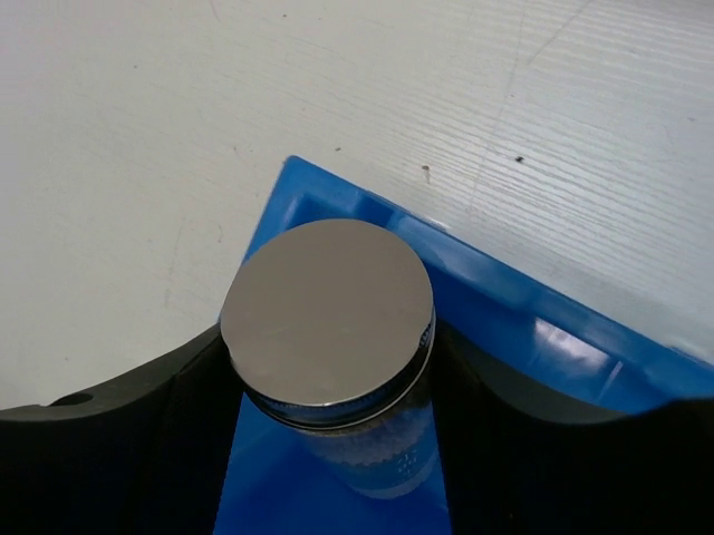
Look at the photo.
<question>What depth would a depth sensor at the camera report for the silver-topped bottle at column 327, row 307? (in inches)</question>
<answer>4.5</answer>
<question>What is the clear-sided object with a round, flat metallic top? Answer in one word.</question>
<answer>Jar</answer>
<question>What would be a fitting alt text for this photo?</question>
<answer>A gripper's dark fingers hold a metal-lidded jar over a blue tray on a pale, marked surface.</answer>
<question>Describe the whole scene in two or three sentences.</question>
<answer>Seen from above, a jar with a shiny greyish lid sits between two black gripper fingers. Beneath it is a glossy blue plastic tray with a raised rim. The tray rests on a whitish surface with scratches and a few dark specks.</answer>
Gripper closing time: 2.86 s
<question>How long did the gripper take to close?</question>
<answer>The gripper took 2.86 s to close.</answer>
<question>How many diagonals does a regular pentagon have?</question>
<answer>A regular pentagon has five diagonals.</answer>
